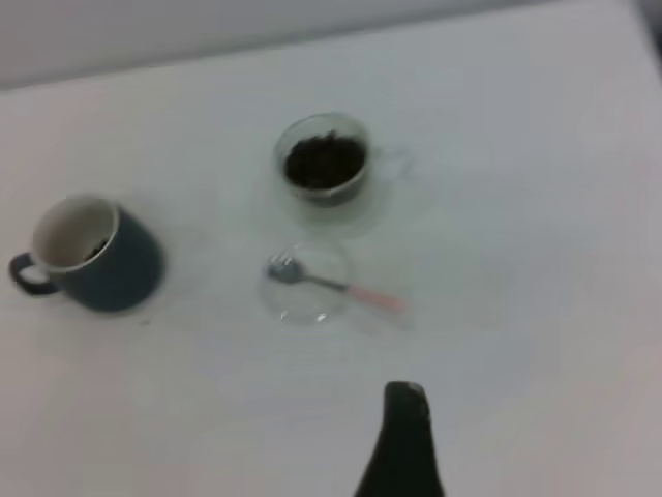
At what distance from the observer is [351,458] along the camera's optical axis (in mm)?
488

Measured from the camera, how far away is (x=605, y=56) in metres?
0.62

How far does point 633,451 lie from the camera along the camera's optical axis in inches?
17.91

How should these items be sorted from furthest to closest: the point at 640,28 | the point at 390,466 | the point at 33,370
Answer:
the point at 640,28 → the point at 33,370 → the point at 390,466

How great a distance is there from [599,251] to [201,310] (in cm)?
34.7

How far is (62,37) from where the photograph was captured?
2.323ft

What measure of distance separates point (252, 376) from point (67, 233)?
0.673ft

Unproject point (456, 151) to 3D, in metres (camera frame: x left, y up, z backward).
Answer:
(-0.125, 0.098, -0.600)

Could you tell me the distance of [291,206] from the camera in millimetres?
603

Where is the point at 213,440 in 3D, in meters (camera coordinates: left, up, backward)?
(0.091, -0.151, -0.513)

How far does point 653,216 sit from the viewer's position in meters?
0.53

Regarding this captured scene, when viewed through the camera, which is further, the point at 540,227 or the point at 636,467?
the point at 540,227

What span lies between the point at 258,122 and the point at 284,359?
26.3 centimetres

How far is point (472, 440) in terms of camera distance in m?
0.48

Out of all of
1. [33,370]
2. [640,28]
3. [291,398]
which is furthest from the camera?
[640,28]

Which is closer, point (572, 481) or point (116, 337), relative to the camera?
point (572, 481)

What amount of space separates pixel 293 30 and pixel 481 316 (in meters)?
0.39

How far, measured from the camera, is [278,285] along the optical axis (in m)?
0.57

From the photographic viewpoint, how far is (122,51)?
72.5 cm

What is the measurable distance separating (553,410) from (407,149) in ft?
0.90

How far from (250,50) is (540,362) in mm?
457

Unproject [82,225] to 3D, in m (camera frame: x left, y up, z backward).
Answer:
(0.214, 0.026, -0.559)
